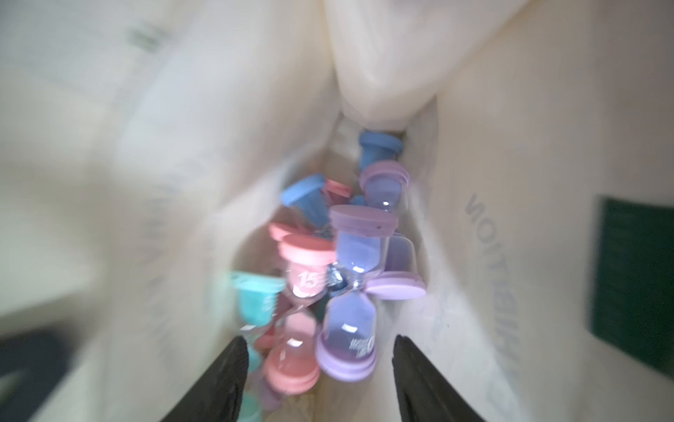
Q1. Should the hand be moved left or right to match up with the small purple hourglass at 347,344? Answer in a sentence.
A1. To bring the tool in line with the small purple hourglass at 347,344, nudge it right.

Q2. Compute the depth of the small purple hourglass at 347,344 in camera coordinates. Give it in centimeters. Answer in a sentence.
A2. The range from the camera to the small purple hourglass at 347,344 is 16 cm.

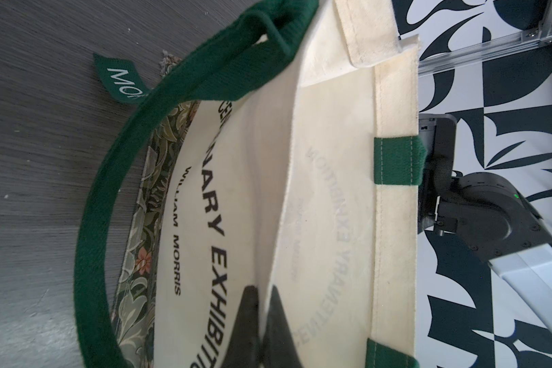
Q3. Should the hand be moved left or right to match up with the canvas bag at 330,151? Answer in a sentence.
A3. To bring the tool in line with the canvas bag at 330,151, nudge it right.

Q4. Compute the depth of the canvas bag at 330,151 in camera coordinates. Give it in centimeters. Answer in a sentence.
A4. The range from the camera to the canvas bag at 330,151 is 23 cm.

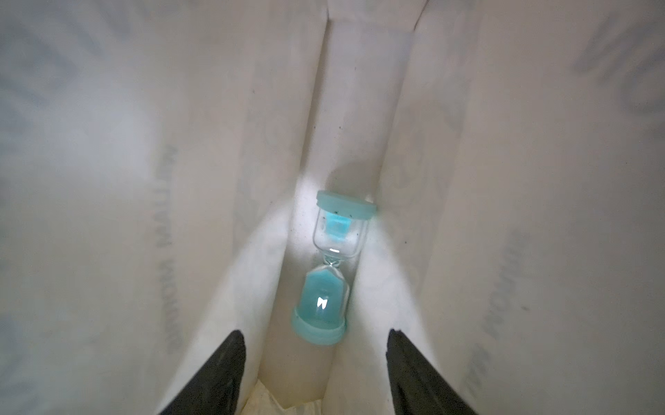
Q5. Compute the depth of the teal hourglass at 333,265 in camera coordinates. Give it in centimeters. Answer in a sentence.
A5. The range from the camera to the teal hourglass at 333,265 is 19 cm.

